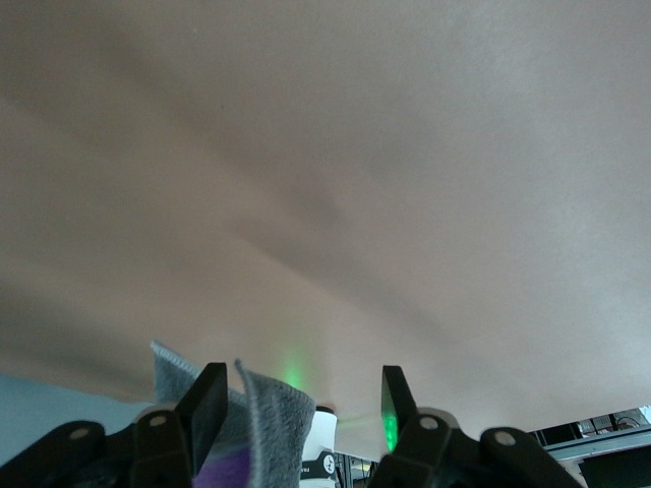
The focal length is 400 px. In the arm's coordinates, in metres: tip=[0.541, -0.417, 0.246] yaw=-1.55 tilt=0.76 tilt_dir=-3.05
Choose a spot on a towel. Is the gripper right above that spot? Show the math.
Towel: at (275, 417)
Spot straight below the gripper: (291, 100)
Gap right in the image ≈ -0.014 m
Gap up in the image ≈ -0.020 m
Image right, in the arm's axes = (cos(yaw), sin(yaw)) = (cos(-1.55), sin(-1.55)) = (0.021, -1.000)
Image up, in the arm's axes = (-sin(yaw), cos(yaw)) = (1.000, 0.021)
Move = gap right · image right + gap up · image up = -0.014 · (0.021, -1.000) + (-0.020) · (1.000, 0.021) = (-0.020, 0.014) m
Target = tip + move = (0.541, -0.417) + (-0.020, 0.014) = (0.521, -0.403) m
Distance to move = √((-0.020)² + 0.014²) = 0.024 m
Lined up (within 0.02 m)? 0.024 ≥ 0.02, so no
